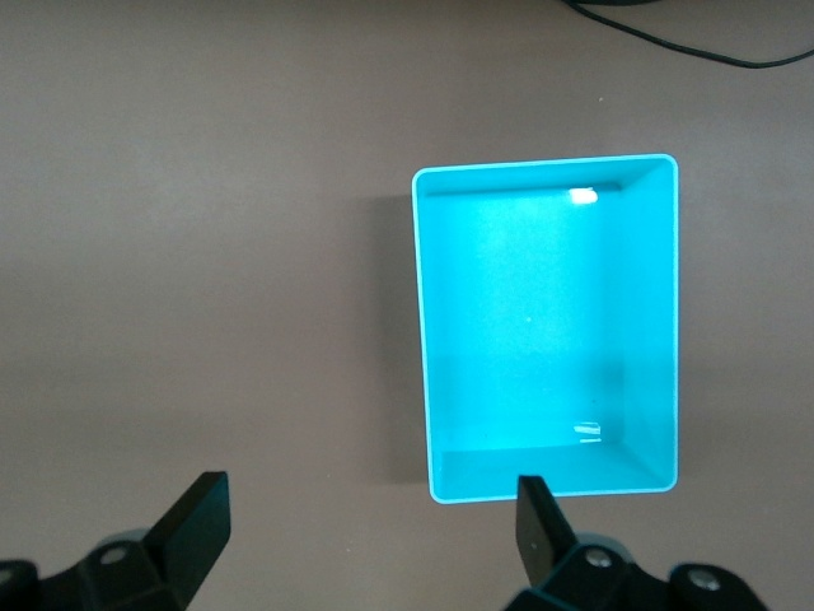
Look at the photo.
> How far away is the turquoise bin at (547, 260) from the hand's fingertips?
roughly 42.6 cm
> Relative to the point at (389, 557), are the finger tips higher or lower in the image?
higher
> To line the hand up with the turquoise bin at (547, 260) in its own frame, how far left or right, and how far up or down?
16.6 cm to the right, 6.7 cm up
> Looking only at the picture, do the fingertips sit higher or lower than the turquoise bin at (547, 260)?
lower
